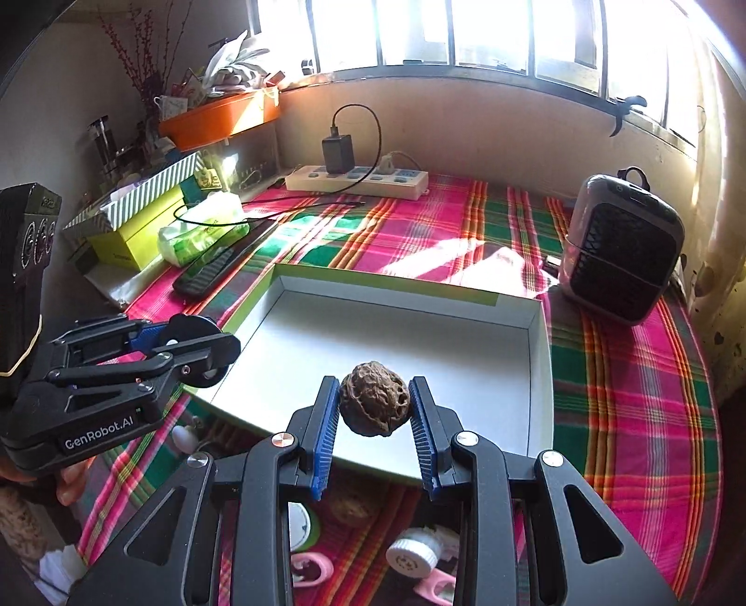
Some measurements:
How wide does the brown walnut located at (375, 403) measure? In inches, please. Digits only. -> 1
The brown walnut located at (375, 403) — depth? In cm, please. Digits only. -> 10
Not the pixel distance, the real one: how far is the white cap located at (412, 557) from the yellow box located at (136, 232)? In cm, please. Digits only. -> 53
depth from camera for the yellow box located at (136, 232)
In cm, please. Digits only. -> 34
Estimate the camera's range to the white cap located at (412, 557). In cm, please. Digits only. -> 10
